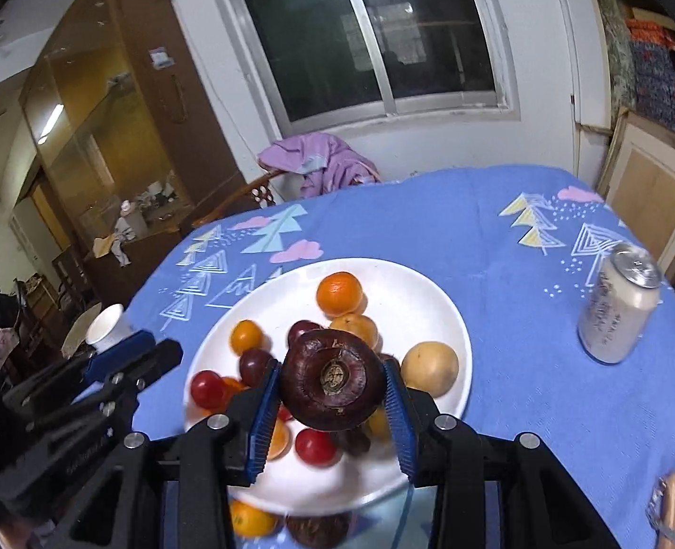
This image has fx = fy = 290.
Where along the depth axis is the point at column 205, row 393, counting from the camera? 16.3 cm
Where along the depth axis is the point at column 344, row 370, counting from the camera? 10.3 cm
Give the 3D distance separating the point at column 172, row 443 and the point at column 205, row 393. 10.9 cm
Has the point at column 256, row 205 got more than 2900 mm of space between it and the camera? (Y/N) N
